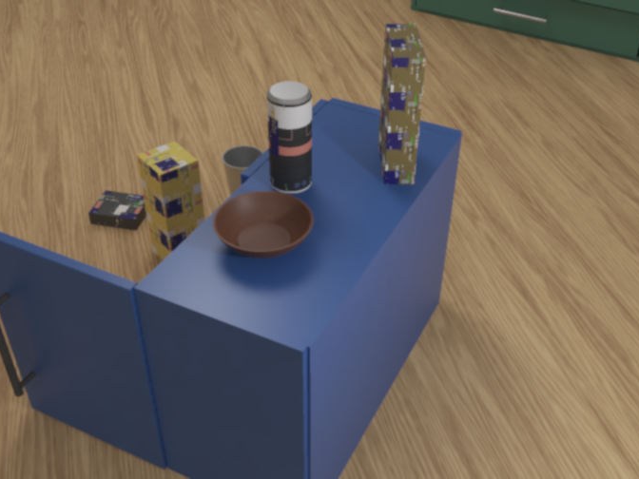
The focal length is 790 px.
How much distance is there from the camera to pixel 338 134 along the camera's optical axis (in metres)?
1.109

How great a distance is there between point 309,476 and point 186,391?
175 mm

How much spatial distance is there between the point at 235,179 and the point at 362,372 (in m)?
0.575

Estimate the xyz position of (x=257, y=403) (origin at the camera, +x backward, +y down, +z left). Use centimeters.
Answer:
(-87.4, 18.1, 6.9)

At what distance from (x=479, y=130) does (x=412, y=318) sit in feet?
2.362

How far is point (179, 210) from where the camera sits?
130.9 cm

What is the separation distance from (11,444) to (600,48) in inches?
66.47

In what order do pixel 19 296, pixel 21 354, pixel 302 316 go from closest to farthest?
pixel 302 316
pixel 19 296
pixel 21 354

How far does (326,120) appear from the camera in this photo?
3.737 feet

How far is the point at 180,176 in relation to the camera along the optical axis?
1273 millimetres

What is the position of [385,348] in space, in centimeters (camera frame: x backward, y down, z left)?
(-107.2, 14.8, -9.0)

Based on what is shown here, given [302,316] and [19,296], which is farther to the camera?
[19,296]

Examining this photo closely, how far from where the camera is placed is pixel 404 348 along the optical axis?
3.867ft

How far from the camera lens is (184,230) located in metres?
1.339

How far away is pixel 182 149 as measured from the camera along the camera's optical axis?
1.304 meters

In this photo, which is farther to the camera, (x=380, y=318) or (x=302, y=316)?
(x=380, y=318)

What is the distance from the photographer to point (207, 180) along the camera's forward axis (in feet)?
5.221

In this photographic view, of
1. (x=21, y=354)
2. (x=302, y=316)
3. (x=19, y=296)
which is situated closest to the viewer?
(x=302, y=316)

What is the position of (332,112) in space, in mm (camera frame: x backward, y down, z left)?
(-1156, -186, -19)

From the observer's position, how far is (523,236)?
4.773 feet

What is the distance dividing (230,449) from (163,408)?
0.098 m

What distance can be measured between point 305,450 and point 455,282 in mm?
550

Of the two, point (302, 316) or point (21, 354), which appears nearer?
point (302, 316)
